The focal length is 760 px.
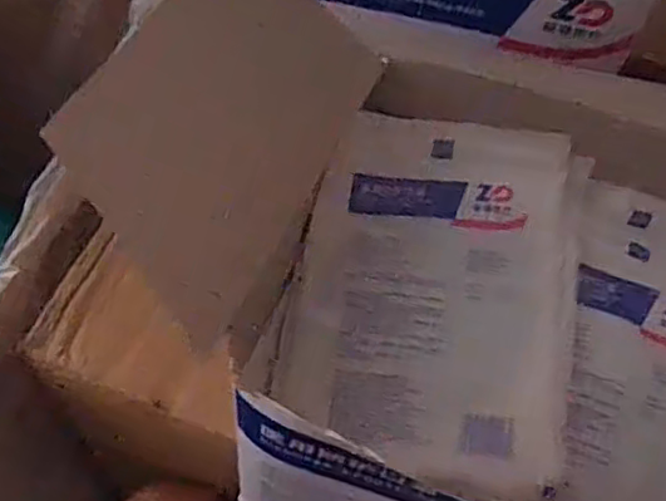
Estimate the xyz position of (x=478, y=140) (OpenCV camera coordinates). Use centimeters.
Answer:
(7.8, -6.0, 40.9)

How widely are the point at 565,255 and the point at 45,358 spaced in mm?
318

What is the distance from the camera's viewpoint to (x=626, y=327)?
1.257 feet

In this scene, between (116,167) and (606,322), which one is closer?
(606,322)

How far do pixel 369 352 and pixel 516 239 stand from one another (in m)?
0.10

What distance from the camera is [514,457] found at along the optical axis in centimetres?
34.1

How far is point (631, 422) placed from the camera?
1.201ft

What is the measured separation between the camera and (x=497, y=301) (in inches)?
14.76

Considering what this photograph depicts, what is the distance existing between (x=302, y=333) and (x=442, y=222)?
0.306ft

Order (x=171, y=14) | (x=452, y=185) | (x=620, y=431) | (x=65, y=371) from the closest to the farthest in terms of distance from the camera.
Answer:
(x=620, y=431) → (x=452, y=185) → (x=65, y=371) → (x=171, y=14)

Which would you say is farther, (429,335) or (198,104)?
(198,104)

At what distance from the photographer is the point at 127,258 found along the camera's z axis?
507 millimetres

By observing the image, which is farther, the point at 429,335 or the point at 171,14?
the point at 171,14

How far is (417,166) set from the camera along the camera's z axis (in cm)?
40.8

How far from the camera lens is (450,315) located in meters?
0.37

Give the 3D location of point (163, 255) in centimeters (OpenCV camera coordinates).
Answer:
(-11.4, 0.3, 50.7)

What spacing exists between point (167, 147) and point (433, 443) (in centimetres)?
28.4

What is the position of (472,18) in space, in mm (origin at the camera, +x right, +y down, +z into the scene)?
(86, -143, 468)

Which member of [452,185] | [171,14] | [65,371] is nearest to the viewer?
[452,185]

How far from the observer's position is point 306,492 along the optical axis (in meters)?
0.40

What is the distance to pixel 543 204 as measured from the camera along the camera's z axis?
1.301 feet

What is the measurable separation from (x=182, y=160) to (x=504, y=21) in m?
0.23

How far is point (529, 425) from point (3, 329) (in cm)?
32.9
